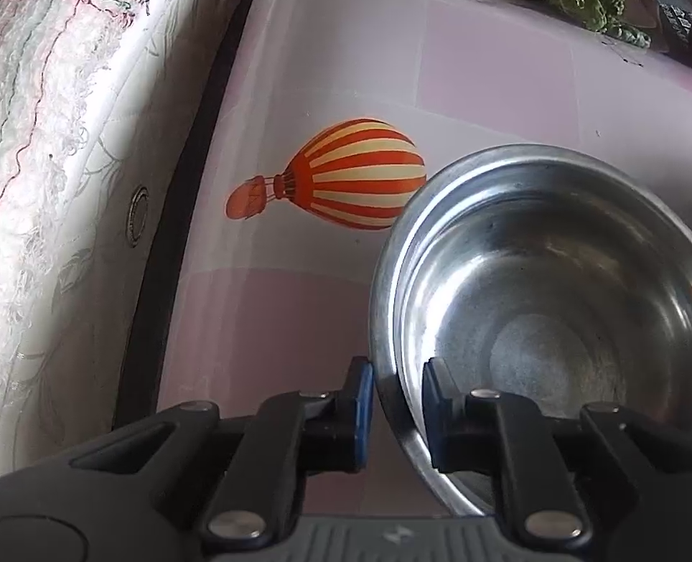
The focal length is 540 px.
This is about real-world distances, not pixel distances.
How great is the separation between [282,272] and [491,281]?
8.6 centimetres

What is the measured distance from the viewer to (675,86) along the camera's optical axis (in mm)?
322

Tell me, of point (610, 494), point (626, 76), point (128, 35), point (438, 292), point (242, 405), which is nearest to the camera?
point (610, 494)

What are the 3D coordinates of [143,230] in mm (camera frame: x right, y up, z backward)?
(-149, 35, -373)

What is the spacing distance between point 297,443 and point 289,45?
26.1 centimetres

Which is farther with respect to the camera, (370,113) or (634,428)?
(370,113)

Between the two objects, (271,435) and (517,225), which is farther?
(517,225)

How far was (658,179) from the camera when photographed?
28.0 cm

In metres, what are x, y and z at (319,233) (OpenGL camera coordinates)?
(-0.011, 0.020, -0.231)

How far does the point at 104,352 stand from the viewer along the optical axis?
0.312 m

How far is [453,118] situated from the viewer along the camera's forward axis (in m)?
0.268

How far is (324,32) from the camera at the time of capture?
0.288 meters

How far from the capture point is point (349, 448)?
9.7 centimetres

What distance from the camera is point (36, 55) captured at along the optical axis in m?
0.176

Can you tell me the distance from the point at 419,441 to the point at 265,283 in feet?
0.364

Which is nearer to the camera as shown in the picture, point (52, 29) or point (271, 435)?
point (271, 435)

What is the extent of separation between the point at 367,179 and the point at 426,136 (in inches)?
1.70

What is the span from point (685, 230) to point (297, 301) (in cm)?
15.9

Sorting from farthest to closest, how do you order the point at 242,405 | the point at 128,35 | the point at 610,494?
1. the point at 128,35
2. the point at 242,405
3. the point at 610,494

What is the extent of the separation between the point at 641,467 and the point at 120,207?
0.318 meters

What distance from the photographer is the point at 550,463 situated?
7.3 centimetres

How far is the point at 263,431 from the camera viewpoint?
8.6cm

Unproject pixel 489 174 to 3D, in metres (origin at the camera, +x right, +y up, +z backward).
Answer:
(0.049, 0.037, -0.177)
